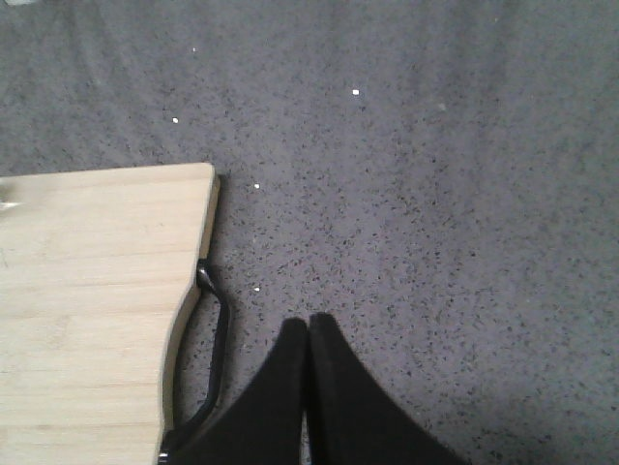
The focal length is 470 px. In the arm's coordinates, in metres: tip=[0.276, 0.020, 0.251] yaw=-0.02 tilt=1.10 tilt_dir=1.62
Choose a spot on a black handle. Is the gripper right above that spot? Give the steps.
Black handle: pixel (215, 358)
Where the gripper would land: below the image
Gap right in the image: about -0.068 m
Gap up in the image: about 0.060 m
Image right, in the arm's axes = (cos(yaw), sin(yaw)) = (cos(-0.02), sin(-0.02)) = (1.000, -0.020)
Image up, in the arm's axes = (-sin(yaw), cos(yaw)) = (0.020, 1.000)
Move = gap right * image right + gap up * image up = -0.068 * (1.000, -0.020) + 0.060 * (0.020, 1.000) = (-0.067, 0.061) m
Goal = tip + move = (0.276, 0.020) + (-0.067, 0.061) = (0.209, 0.081) m
Length of the move = sqrt((-0.067)^2 + 0.061^2) = 0.091 m
Lined up (within 0.02 m)? 0.091 >= 0.02, so no
